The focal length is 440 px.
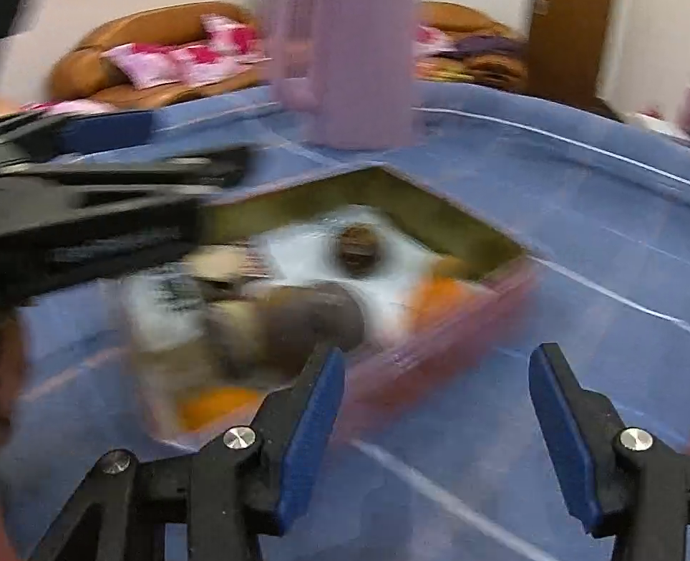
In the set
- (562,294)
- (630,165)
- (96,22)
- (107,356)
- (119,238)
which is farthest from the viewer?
(96,22)

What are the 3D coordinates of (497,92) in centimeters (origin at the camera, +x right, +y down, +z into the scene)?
(17.5, -22.3, 46.3)

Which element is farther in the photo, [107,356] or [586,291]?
[586,291]

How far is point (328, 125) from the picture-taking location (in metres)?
0.445

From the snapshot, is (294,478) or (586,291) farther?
(586,291)

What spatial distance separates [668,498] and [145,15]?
10.096 ft

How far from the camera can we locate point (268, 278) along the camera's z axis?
27.3 cm

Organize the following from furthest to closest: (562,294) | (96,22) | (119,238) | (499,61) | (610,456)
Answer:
(499,61) > (96,22) > (562,294) > (119,238) > (610,456)

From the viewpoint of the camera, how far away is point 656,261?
0.923 ft

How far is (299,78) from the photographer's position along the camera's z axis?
40.7 cm

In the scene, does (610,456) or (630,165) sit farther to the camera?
(630,165)

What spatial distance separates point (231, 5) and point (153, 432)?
378.2 cm

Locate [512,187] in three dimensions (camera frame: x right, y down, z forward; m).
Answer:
(0.154, -0.086, 0.380)

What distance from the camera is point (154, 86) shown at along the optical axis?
199.3 centimetres

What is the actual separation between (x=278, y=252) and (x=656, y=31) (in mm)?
3538

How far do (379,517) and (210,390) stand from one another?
0.325 feet

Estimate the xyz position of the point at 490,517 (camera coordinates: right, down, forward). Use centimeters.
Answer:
(5.2, 9.5, 14.9)

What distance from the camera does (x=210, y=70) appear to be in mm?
2304

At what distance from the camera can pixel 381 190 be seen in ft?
1.041

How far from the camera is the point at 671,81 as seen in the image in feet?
6.803

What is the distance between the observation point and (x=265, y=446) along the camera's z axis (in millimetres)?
81

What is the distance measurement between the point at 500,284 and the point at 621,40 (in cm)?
438.9

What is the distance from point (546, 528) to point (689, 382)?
0.423ft
